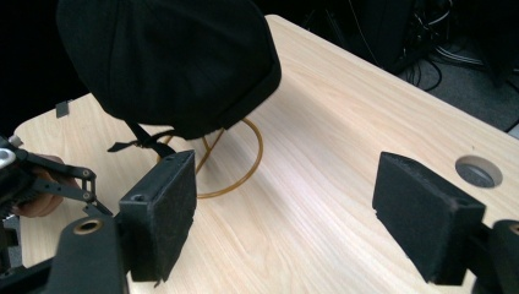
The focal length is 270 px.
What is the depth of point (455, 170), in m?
0.333
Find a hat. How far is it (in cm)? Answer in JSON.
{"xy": [165, 63], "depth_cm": 20.4}
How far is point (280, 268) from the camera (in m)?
0.285
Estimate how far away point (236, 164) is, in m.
0.381
